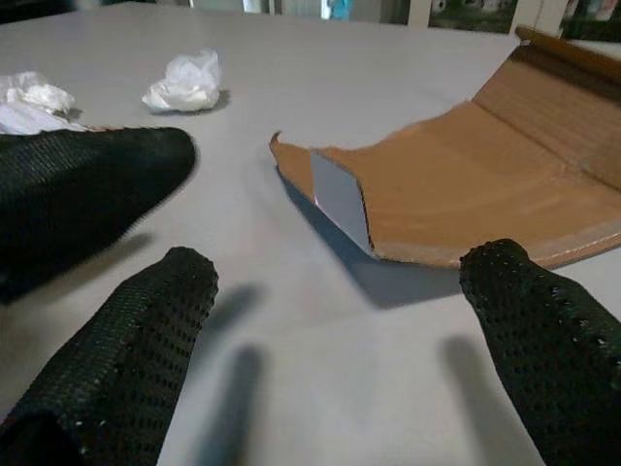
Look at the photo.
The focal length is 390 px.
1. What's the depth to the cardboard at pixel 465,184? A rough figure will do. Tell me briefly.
Roughly 22cm.
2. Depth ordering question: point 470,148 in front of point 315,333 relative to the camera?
nope
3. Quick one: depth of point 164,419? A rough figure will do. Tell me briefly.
7cm or so.
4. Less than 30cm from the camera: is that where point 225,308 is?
yep
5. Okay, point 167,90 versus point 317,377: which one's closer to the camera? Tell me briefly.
point 317,377
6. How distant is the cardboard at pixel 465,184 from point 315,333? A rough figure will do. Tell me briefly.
13cm or so.
